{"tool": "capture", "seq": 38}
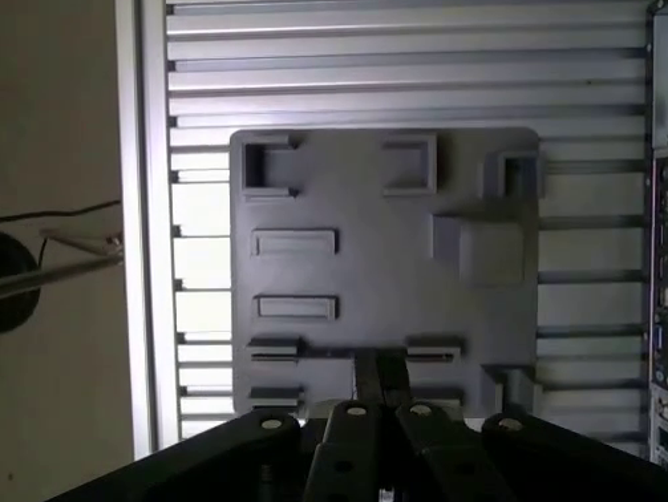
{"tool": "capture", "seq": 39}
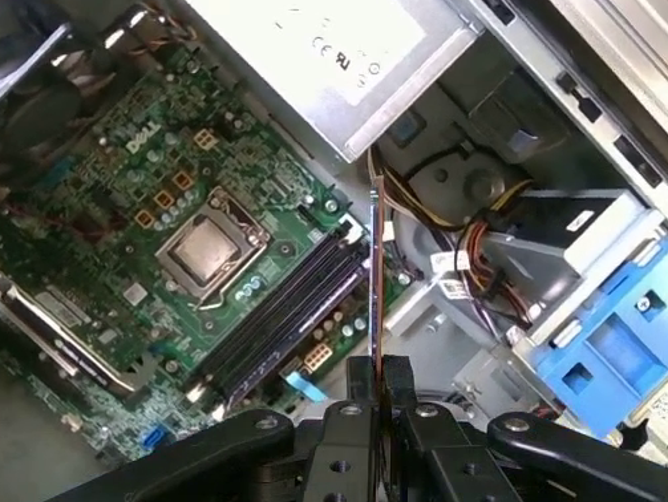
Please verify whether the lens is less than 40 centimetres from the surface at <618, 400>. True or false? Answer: True.
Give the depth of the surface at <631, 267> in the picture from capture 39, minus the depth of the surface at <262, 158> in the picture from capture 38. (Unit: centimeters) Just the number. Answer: -14.2
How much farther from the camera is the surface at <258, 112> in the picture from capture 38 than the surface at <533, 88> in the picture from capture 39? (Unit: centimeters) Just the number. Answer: 15.5
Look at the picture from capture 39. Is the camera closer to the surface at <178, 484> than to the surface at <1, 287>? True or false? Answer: True.
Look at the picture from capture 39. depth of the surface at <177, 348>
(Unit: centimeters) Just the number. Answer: 36.8
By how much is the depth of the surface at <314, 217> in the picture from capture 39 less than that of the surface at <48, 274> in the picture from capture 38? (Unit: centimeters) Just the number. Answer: 27.0
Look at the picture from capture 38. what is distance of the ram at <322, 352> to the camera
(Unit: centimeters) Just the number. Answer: 37.4
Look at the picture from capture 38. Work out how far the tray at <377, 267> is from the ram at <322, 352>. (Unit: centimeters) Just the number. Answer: 7.2
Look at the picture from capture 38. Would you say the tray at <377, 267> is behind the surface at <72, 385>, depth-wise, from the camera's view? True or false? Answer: False.
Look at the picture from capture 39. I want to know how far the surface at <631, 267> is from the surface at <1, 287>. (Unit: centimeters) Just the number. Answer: 36.7
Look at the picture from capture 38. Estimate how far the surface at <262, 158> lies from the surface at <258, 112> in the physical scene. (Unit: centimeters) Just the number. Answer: 3.5
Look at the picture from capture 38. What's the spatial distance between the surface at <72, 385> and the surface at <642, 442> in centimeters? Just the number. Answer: 115.4
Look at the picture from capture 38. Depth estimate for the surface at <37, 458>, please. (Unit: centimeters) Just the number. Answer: 121.0
